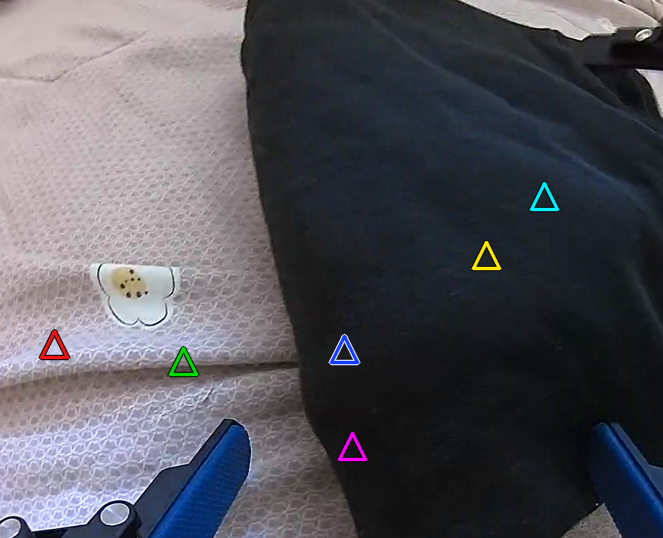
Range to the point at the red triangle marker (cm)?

13 cm

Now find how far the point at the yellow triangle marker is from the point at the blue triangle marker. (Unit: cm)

4 cm

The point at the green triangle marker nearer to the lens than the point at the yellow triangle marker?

Nope

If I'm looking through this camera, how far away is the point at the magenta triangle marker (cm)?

10 cm

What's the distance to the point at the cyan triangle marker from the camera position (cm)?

10 cm

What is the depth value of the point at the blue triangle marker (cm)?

10 cm

